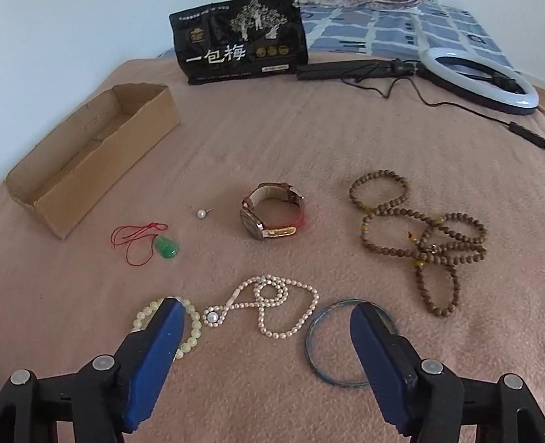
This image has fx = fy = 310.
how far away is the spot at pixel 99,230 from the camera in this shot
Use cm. 31.6 cm
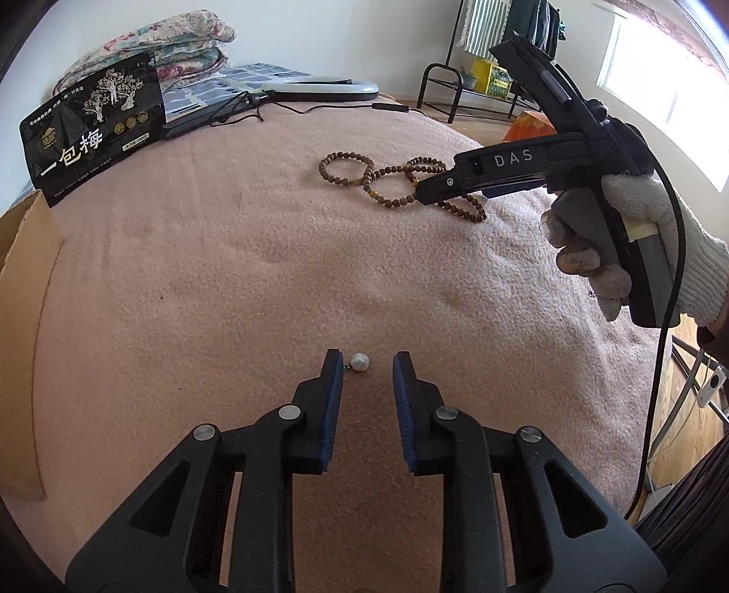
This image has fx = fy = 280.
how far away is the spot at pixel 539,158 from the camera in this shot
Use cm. 11.5 cm
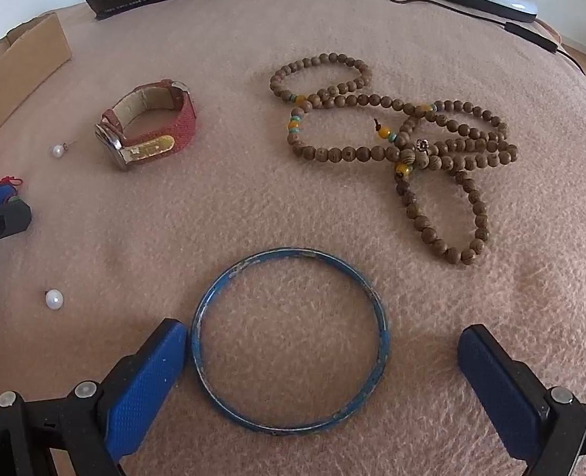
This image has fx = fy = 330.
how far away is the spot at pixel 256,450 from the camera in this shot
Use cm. 9.1 cm
